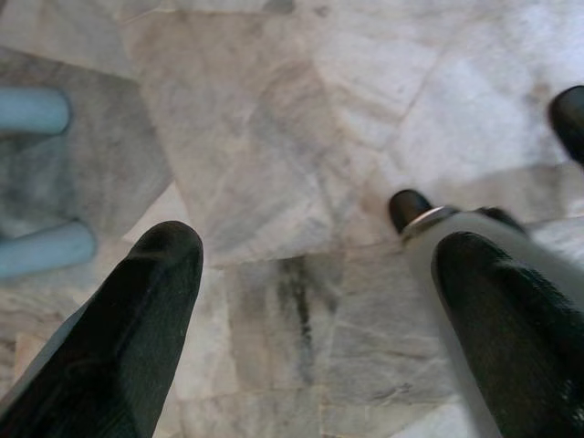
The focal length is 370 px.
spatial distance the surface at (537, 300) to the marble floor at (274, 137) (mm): 601
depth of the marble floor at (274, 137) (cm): 64
